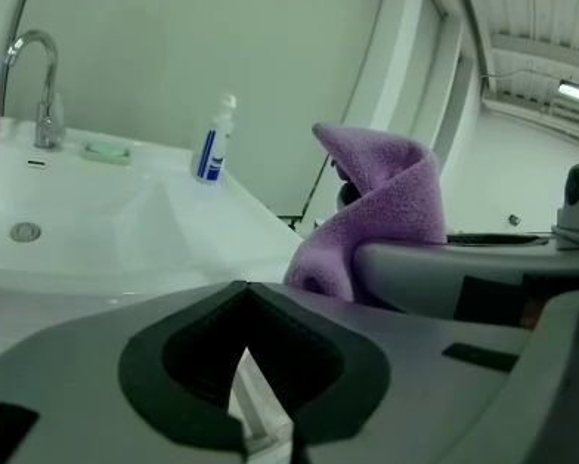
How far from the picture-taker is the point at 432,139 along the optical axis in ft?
5.812

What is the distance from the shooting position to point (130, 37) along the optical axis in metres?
0.400

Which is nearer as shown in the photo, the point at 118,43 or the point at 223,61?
the point at 118,43

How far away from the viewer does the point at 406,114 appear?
1.658m

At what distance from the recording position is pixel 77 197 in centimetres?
35.4

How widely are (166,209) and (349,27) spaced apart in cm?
128.0

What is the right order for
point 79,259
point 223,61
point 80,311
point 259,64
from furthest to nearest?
point 259,64
point 223,61
point 79,259
point 80,311

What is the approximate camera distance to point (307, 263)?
0.111m

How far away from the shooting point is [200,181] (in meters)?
0.542

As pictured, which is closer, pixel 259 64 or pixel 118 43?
pixel 118 43

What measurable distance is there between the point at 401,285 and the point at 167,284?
0.208 meters

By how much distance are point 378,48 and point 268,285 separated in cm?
148.7

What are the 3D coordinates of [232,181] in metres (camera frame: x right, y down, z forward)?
(-0.158, -0.140, 0.598)

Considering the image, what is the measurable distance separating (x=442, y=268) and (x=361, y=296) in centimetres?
4.0

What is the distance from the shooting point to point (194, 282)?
0.232 m

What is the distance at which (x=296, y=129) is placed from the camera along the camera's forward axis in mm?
1053

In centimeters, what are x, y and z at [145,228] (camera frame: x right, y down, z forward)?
(-30.1, 0.5, 41.6)

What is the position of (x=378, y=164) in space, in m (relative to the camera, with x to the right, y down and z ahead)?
(0.051, -0.035, 0.120)

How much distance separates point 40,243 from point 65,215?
91 millimetres

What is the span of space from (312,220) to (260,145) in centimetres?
64.5

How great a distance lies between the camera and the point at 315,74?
3.042 feet

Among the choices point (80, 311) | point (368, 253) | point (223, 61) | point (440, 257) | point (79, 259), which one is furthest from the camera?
point (223, 61)

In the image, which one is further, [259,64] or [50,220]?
[259,64]
